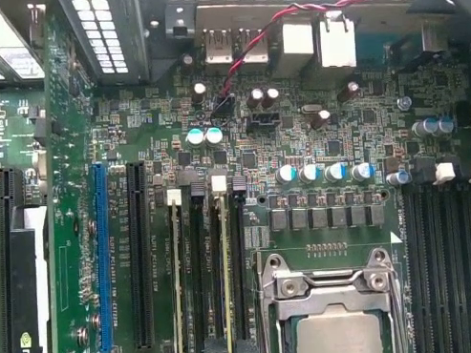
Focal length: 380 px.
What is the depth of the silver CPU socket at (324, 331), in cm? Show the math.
Actual size ≈ 7.3 cm
Opposite edges: (265, 335), (404, 327)
Size in pixels = √((404 − 265)² + (335 − 327)²) = 139 px
Distance from the camera = focal length × actual size / size in pixels = 380 × 7.3 / 139 = 20.0 cm
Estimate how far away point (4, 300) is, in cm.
17.9
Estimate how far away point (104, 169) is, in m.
0.187
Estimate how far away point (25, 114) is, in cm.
19.0
